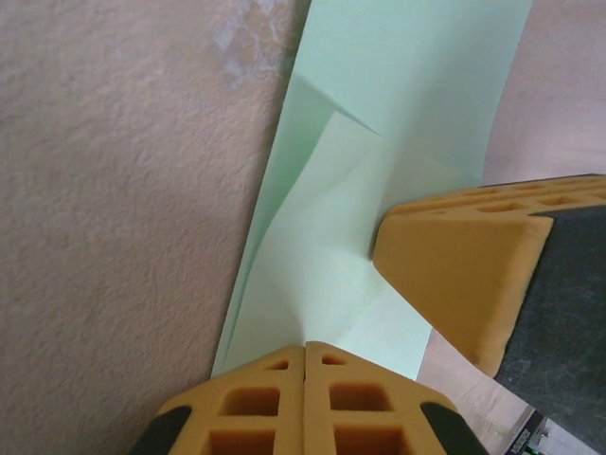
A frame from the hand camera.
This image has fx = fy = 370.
(1) Can you measure the spot at (345, 371) to the spot at (123, 331)?
[A] 2.0 centimetres
[B] 4.3 centimetres
Solution: B
(2) What's the depth of the spot at (294, 91) in this frame?
[A] 7.0 centimetres
[B] 3.6 centimetres
Solution: A
(3) Let me know the depth of the spot at (123, 331).
[A] 8.8 centimetres
[B] 18.6 centimetres
[C] 12.7 centimetres
[D] 6.0 centimetres
Solution: D
(4) Let me know whether the spot at (345, 371) is farther from the camera than 3.7 centimetres.
[A] Yes
[B] No
Solution: A
